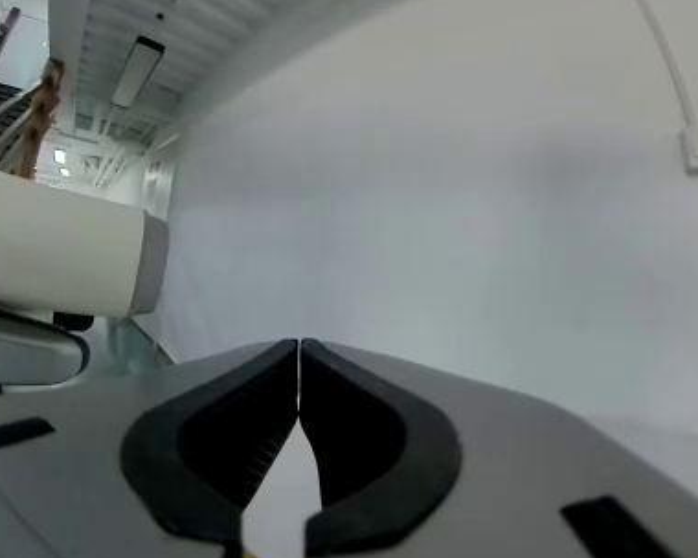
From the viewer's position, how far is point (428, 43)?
656mm

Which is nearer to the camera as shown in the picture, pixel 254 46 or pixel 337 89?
pixel 337 89

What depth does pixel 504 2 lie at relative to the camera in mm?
505

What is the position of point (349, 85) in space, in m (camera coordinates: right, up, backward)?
(0.023, 0.677, -0.840)

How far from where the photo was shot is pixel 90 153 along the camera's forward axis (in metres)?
2.98

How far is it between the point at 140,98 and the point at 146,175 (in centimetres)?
99.3

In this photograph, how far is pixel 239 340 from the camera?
48.93 inches

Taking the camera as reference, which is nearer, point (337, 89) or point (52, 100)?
point (337, 89)

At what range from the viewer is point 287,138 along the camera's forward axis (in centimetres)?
104.7

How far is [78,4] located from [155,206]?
1.90m

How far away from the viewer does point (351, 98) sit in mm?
839

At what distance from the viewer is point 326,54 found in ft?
2.98

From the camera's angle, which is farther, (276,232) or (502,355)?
(276,232)

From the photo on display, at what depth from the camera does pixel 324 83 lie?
915mm

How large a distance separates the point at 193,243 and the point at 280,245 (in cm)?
90.3

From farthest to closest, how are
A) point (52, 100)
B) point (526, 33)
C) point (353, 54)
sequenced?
point (52, 100)
point (353, 54)
point (526, 33)

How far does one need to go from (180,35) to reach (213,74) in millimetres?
407

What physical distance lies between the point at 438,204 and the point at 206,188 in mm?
1445

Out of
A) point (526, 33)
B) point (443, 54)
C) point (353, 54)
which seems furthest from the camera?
point (353, 54)

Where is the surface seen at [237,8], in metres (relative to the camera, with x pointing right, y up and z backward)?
(-0.622, 1.594, -1.083)

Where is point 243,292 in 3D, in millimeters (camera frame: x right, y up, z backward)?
(-474, -75, -1229)

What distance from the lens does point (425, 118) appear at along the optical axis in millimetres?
692

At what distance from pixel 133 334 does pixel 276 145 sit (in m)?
2.46
